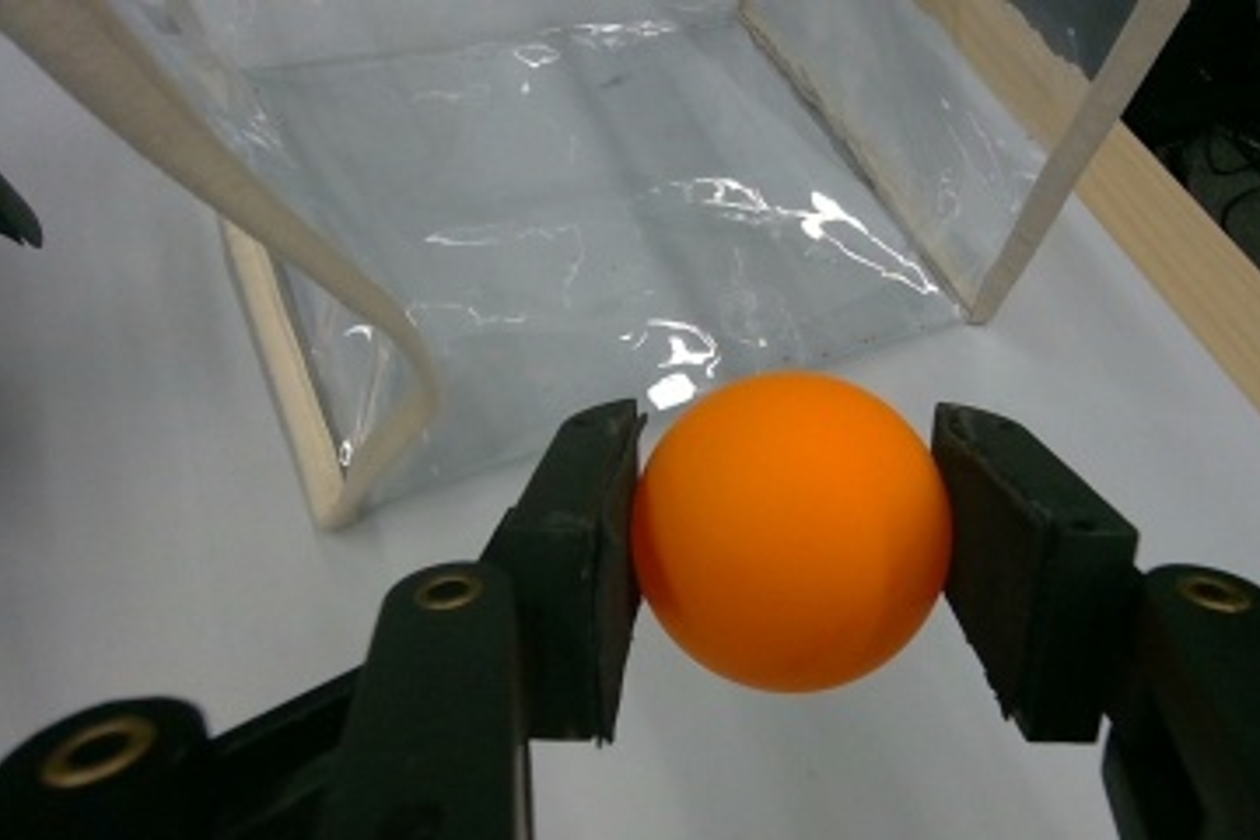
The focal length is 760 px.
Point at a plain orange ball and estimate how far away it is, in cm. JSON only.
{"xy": [789, 530], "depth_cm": 8.1}
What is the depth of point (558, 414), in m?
0.249
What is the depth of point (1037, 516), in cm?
7.3
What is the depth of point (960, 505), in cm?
8.9
